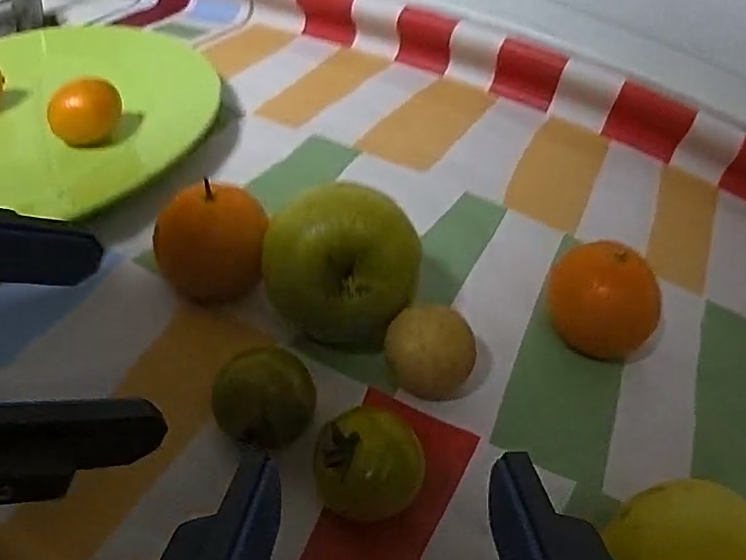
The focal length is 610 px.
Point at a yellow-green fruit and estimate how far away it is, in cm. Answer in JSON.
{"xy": [694, 535], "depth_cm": 11.3}
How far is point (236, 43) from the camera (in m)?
0.355
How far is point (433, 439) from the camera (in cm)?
17.3
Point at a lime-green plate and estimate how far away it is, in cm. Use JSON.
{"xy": [8, 159], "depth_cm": 23.6}
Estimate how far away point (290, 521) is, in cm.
14.9
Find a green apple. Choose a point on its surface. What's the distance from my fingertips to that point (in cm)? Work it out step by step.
Where the fingertips would meet: at (389, 471), depth ≈ 12.9 cm
Green apple: at (339, 256), depth ≈ 16.9 cm
Ahead = object depth - fingertip depth = 16.9 - 12.9 = 4.0 cm
Right of the fingertips ≈ -1.4 cm
Down from the fingertips ≈ -5.0 cm
Total distance = √(ahead² + right² + down²) = √(4.0² + (-1.4)² + (-5.0)²) = 6.6 cm
